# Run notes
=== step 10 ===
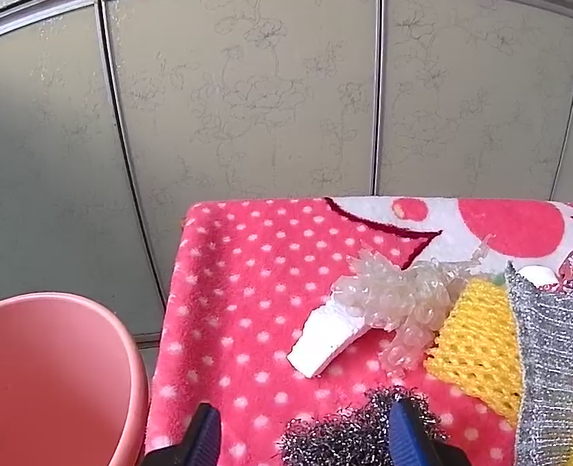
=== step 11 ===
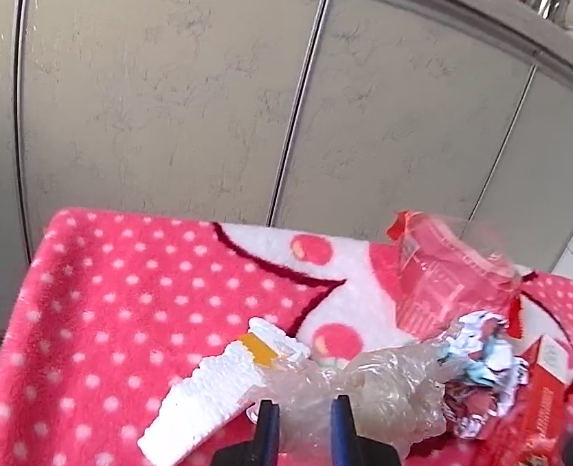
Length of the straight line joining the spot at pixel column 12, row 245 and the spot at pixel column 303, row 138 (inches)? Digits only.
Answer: 19.3
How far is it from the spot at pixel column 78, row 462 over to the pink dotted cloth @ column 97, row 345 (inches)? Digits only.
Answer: 2.6
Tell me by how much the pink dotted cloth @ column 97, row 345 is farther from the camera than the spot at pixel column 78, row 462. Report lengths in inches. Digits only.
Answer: 2.1
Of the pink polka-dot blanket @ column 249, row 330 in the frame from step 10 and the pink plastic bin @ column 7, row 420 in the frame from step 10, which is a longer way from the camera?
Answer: pink plastic bin
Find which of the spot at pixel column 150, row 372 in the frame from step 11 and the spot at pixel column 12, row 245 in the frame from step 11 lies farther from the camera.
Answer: spot at pixel column 12, row 245 in the frame from step 11
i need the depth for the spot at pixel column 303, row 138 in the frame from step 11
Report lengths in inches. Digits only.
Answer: 24.5
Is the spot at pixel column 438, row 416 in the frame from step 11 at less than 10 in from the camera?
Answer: Yes
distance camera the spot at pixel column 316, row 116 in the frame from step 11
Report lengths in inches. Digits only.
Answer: 23.9
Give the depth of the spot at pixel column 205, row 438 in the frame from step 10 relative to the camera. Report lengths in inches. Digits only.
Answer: 3.8
